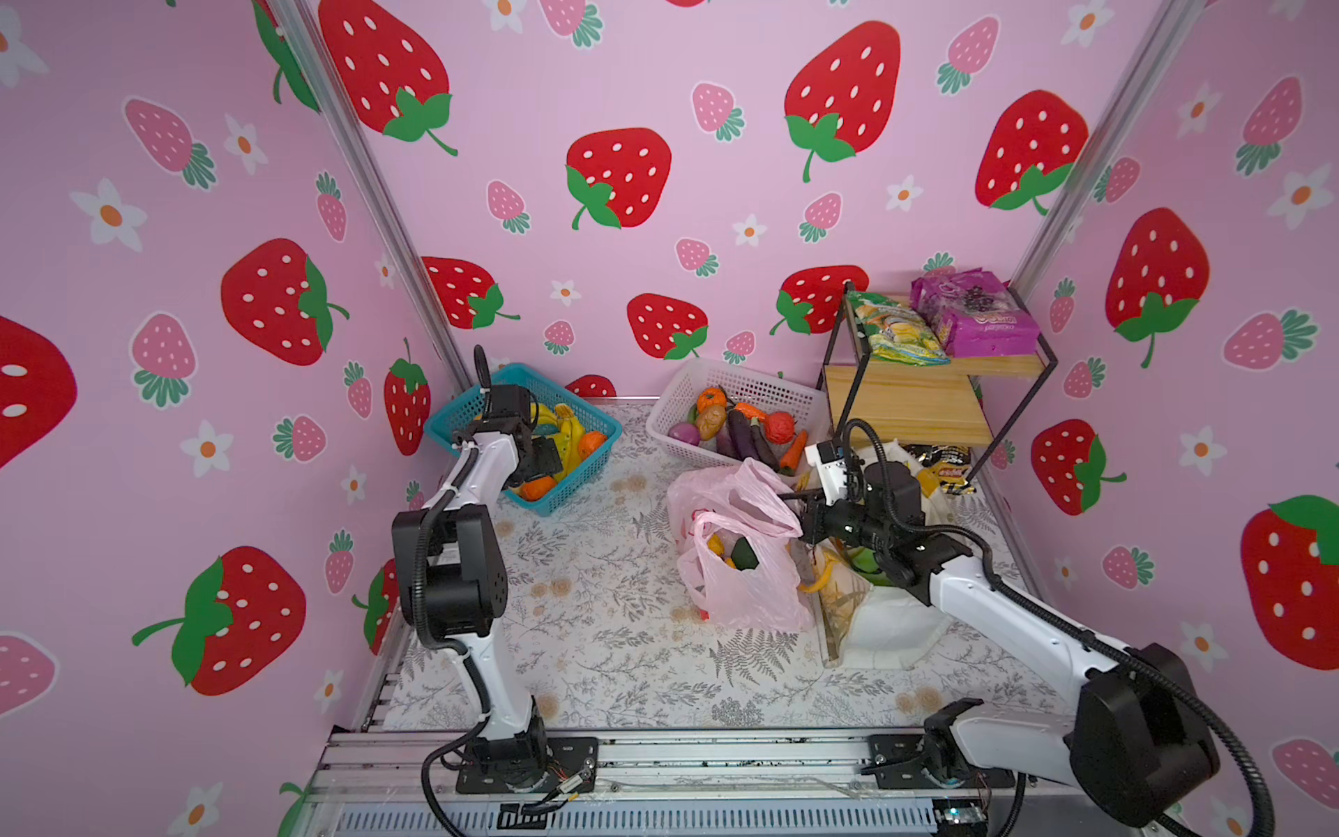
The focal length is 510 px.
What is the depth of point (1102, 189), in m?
0.852
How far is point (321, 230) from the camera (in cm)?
77.9
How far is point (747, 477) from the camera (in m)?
0.747
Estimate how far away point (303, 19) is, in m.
0.692
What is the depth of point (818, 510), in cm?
71.6
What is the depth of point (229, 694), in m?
0.606
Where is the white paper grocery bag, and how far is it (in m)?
(893, 628), 0.762 m
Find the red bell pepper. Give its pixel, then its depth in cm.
(780, 427), 110.5 cm
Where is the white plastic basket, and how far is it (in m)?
(681, 384), 1.172 m
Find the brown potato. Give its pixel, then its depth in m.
(711, 418), 1.116 m
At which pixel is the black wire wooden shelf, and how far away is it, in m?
(865, 397), 0.864 m
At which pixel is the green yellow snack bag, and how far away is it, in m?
(895, 336), 0.798 m
